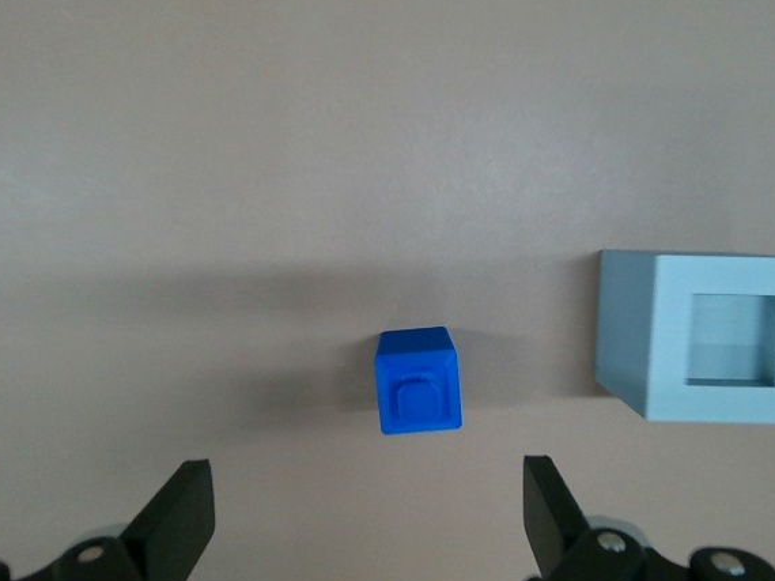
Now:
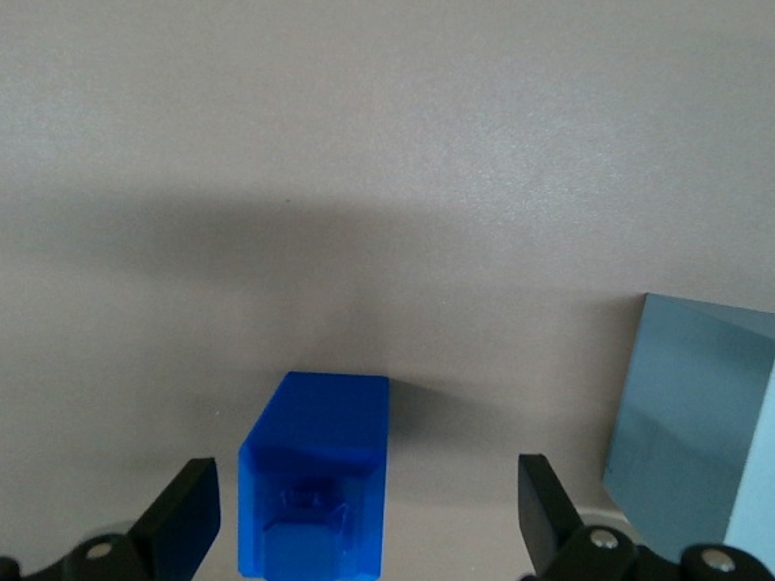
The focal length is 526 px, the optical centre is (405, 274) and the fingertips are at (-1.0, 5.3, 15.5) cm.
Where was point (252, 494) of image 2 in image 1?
[385, 380]
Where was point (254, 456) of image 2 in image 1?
[383, 359]
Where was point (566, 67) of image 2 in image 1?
[527, 118]
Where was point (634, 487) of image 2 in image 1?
[610, 370]
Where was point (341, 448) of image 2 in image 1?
[431, 351]
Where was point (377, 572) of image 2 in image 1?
[459, 423]
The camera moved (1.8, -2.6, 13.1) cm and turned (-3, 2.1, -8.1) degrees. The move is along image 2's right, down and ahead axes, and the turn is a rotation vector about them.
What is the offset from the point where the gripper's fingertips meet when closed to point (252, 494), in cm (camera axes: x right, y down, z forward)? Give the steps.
In image 1: (385, 380)
Lens distortion: small
With the camera's turn undone = (385, 380) rotated by (3, -2.1, 8.1) degrees = (353, 347)
Shift in y = 347 − 494 = -147 px
Pixels from centre = 347 − 274 = 73 px
Depth = (focal length × move down − pixels from centre × move ahead) ÷ shift = (526 × (-2.6) − 73 × 13.1) ÷ (-147) = (-1367.6 − 956.3) ÷ (-147) = -2323.9 ÷ (-147) = 15.8 cm
Right of the camera = (x − centre x) × depth ÷ focal length = (252 − 405) × 15.8 ÷ 526 = -4.6 cm
Down from the camera = (y − centre y) × depth ÷ focal length = (494 − 274) × 15.8 ÷ 526 = 6.6 cm
Offset = (right, down, depth) − fingertips = (-4.6, 6.6, 15.8) − (-1.0, 5.3, 15.5) = (-3.6, 1.3, 0.3) cm
Between the fingers? maybe
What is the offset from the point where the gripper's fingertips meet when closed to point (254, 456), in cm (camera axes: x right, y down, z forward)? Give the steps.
In image 1: (383, 359)
Lens distortion: small
With the camera's turn undone = (383, 359) rotated by (3, -2.1, 8.1) degrees = (354, 326)
Shift in y = 326 − 456 = -130 px
Pixels from centre = 326 − 274 = 52 px
Depth = (focal length × move down − pixels from centre × move ahead) ÷ shift = (526 × (-2.6) − 52 × 13.1) ÷ (-130) = (-1367.6 − 681.2) ÷ (-130) = -2048.8 ÷ (-130) = 15.8 cm
Right of the camera = (x − centre x) × depth ÷ focal length = (254 − 405) × 15.8 ÷ 526 = -4.5 cm
Down from the camera = (y − centre y) × depth ÷ focal length = (456 − 274) × 15.8 ÷ 526 = 5.5 cm
Offset = (right, down, depth) − fingertips = (-4.5, 5.5, 15.8) − (-1.0, 5.3, 15.5) = (-3.5, 0.2, 0.3) cm
Between the fingers? maybe
